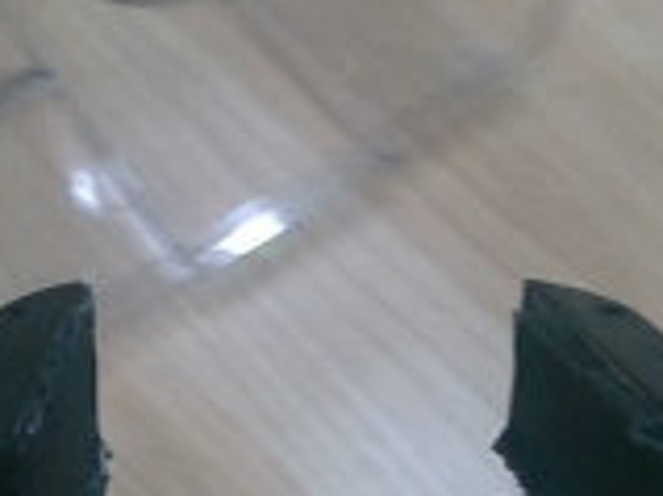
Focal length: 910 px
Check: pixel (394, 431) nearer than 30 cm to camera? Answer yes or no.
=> yes
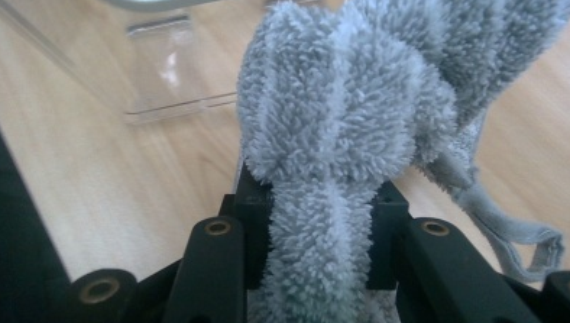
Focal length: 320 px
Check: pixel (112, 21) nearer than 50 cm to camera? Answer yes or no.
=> yes
